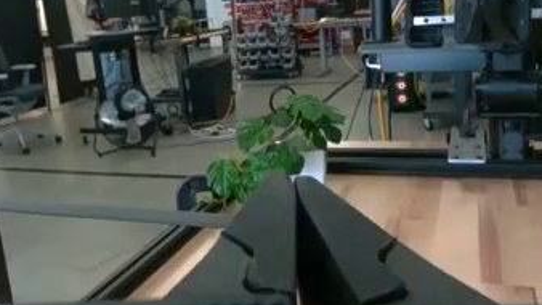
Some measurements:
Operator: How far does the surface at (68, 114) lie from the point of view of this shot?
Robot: 13.8 feet
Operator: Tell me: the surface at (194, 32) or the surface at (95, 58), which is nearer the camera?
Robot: the surface at (95, 58)
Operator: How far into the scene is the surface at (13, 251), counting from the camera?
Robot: 7.5 feet
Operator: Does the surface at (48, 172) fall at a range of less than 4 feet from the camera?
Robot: no
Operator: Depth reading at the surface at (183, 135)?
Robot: 11.4 feet
